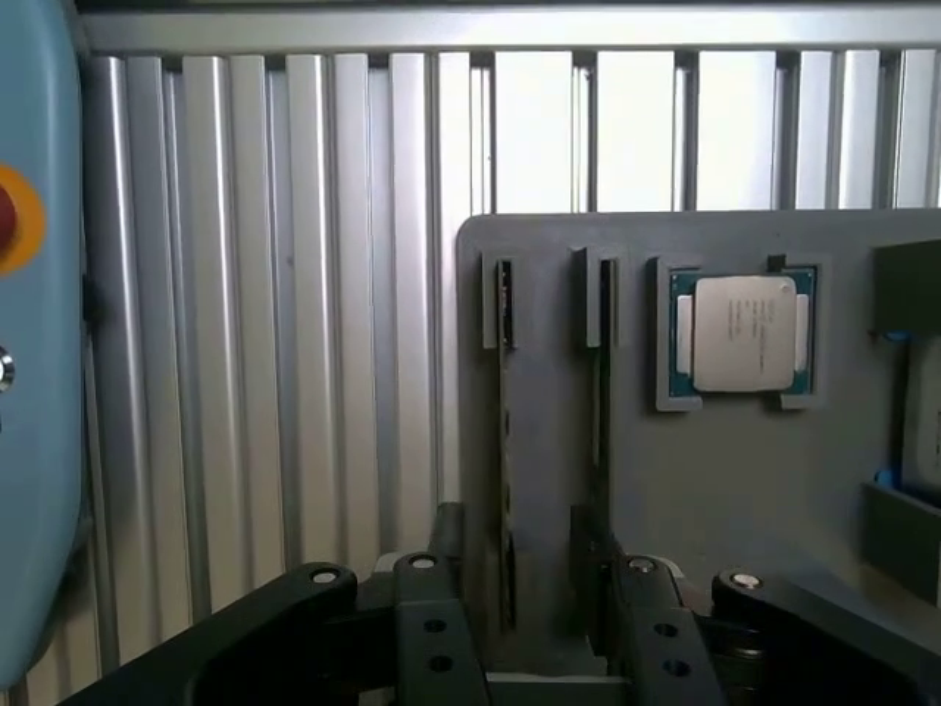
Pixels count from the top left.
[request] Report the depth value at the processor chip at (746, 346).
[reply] Roughly 21.1 centimetres
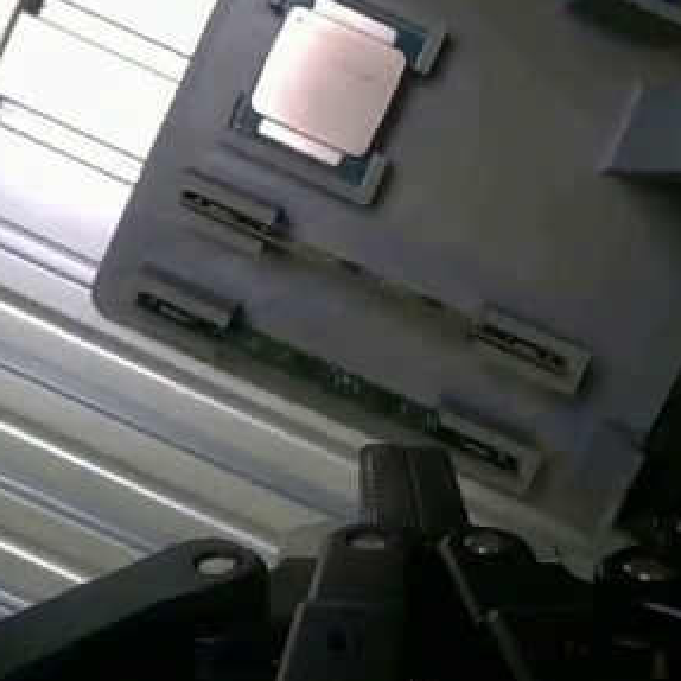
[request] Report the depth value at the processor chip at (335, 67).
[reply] Roughly 30.3 centimetres
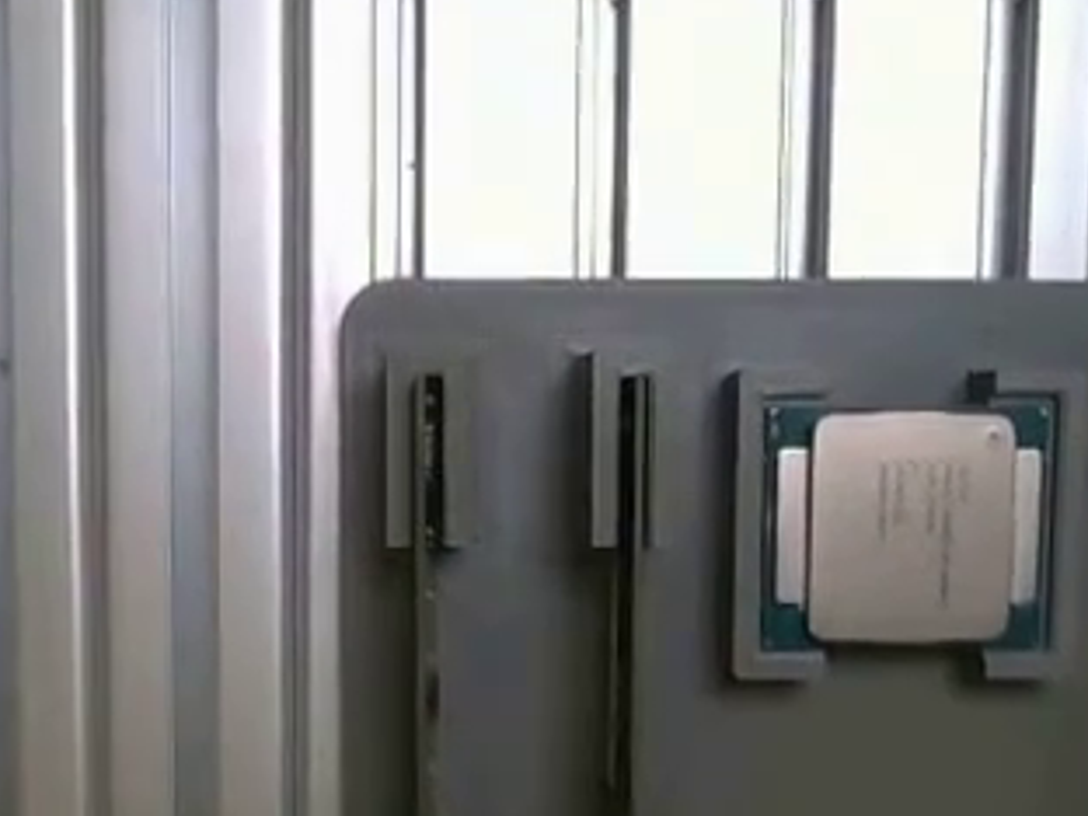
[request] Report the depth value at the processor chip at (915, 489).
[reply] Roughly 25.0 centimetres
